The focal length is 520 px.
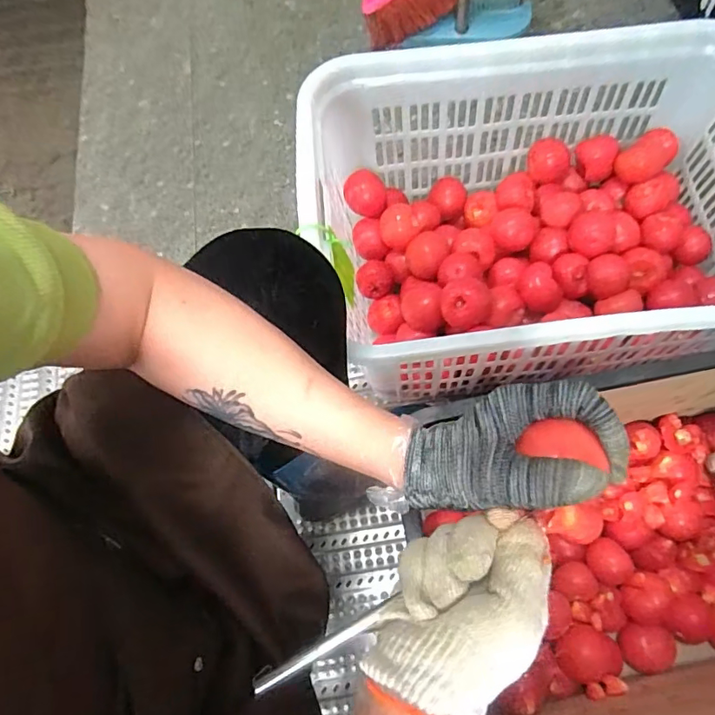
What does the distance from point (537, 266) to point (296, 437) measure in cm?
45.7

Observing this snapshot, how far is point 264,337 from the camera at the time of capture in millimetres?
316

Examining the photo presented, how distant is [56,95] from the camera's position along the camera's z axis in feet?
4.302

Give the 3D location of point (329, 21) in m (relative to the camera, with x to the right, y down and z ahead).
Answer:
(-0.047, -0.637, 1.061)

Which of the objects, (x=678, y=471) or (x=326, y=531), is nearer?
(x=678, y=471)

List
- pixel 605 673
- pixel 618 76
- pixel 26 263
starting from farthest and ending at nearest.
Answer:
1. pixel 618 76
2. pixel 605 673
3. pixel 26 263

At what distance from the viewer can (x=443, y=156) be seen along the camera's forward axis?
2.551 feet

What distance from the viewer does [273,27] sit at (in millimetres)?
1082

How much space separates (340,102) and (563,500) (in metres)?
0.609

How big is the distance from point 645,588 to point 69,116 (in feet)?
4.929

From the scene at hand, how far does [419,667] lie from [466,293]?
46.0 centimetres

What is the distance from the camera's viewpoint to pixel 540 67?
2.196 ft

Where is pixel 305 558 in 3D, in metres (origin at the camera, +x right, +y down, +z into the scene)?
(-0.046, 0.183, 0.459)

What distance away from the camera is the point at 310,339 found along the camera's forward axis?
0.376 meters

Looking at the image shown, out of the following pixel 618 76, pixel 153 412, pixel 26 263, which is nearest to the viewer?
pixel 26 263

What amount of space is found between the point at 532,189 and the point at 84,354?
64.9 centimetres

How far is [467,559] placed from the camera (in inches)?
9.79

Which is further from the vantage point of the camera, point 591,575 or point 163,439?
point 591,575

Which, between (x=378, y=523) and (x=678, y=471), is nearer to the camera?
(x=678, y=471)

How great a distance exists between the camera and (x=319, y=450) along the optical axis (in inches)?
12.53

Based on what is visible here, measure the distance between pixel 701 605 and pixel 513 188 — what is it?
59.6 cm

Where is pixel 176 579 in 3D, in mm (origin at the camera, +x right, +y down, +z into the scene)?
(-130, 163, 377)

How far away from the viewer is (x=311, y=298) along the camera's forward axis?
1.211 feet
